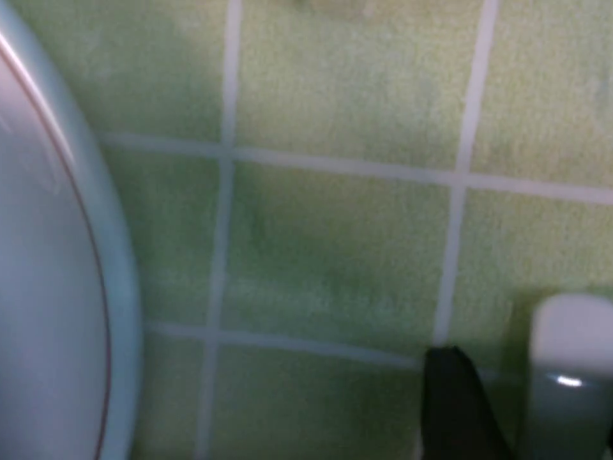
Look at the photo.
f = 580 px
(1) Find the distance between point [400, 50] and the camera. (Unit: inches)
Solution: About 4.1 inches.
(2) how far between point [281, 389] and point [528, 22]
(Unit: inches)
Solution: ~3.3 inches
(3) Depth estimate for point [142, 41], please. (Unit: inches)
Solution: Close to 4.3 inches.
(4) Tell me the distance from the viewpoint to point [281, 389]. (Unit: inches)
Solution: 4.6 inches or so.
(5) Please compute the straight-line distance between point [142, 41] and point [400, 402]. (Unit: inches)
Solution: The distance is about 3.3 inches.
